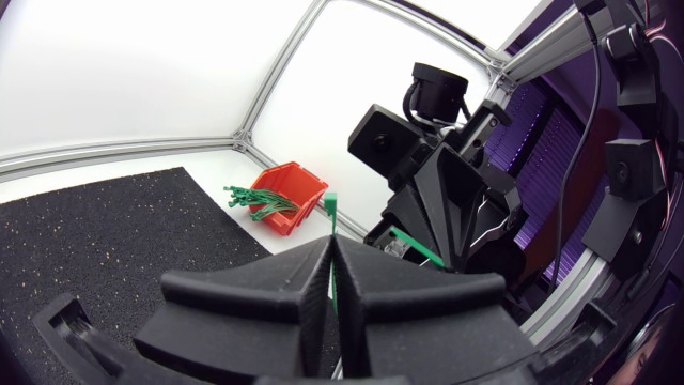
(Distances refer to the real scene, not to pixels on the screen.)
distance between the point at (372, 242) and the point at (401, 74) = 27.5 inches
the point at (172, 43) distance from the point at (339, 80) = 22.2 inches
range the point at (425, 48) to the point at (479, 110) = 27.9 inches
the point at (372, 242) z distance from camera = 8.2 inches
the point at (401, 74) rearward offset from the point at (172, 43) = 11.9 inches
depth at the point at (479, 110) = 5.8 inches
